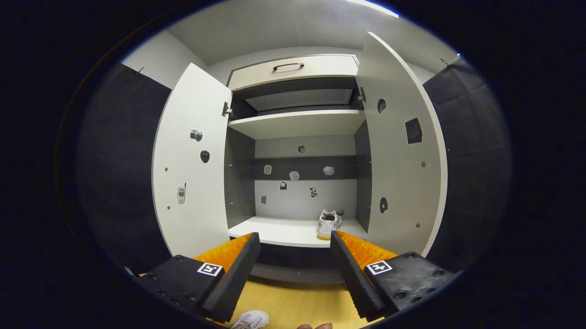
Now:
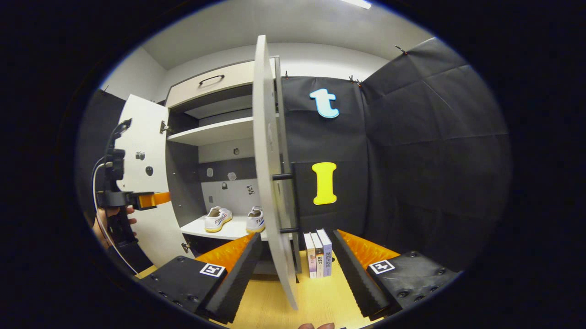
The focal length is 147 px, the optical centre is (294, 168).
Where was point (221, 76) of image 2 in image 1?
[301, 64]
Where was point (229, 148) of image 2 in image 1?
[292, 145]
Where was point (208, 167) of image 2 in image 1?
[266, 164]
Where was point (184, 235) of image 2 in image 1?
[230, 238]
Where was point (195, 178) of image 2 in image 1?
[249, 174]
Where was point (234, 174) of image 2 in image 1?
[297, 174]
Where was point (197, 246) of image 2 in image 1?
hidden
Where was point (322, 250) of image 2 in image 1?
hidden
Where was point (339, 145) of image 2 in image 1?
hidden
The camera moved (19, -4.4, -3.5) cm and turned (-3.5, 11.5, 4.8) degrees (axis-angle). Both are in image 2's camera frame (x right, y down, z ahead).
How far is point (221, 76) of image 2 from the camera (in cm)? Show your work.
Same point in image 1: (301, 64)
Lens distortion: too large to triangulate
Estimated depth: about 41.8 cm
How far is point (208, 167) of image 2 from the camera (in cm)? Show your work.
Same point in image 1: (266, 164)
Lens distortion: too large to triangulate
Estimated depth: about 71.5 cm
